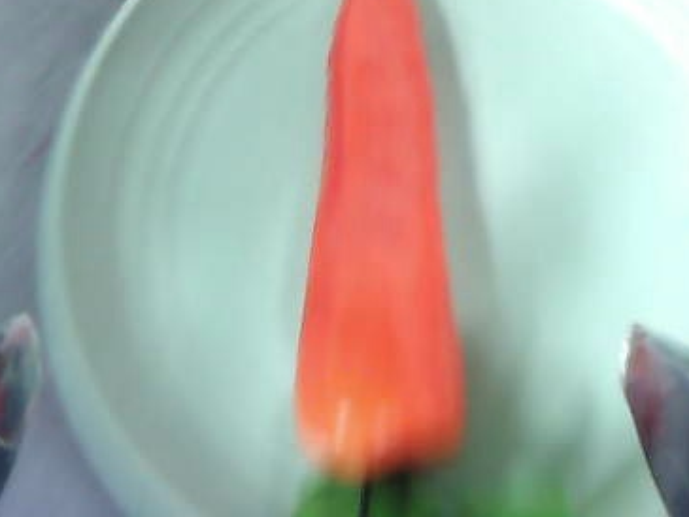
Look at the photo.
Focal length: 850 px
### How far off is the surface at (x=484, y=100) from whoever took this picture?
About 224 millimetres

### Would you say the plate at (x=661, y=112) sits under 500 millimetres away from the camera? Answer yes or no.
Yes

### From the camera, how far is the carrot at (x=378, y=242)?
About 190 millimetres

